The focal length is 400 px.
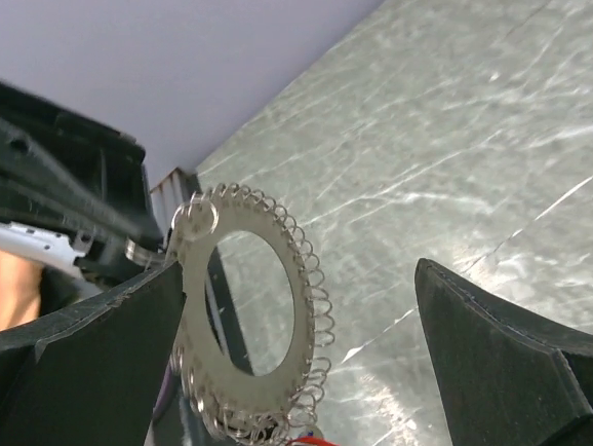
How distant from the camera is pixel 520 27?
0.489 m

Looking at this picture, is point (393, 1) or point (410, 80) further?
point (393, 1)

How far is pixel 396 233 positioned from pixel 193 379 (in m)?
0.307

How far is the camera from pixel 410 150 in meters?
0.492

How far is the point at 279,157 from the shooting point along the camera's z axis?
0.643m

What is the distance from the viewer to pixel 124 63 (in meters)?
0.664

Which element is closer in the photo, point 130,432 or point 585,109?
point 130,432

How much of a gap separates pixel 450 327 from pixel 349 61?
0.637m

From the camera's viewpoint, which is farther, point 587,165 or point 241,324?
point 241,324

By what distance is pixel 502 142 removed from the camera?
42.3 centimetres

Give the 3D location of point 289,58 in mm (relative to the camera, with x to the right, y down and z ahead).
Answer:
(-12, -308, 749)

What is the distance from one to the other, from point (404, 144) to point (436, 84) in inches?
3.91

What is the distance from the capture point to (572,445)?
0.062 metres

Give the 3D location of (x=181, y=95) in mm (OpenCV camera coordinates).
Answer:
(-206, -229, 725)

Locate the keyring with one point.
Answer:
(307, 282)

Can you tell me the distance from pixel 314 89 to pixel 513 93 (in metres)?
0.333

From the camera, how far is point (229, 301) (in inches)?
21.51

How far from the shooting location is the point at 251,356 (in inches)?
18.66
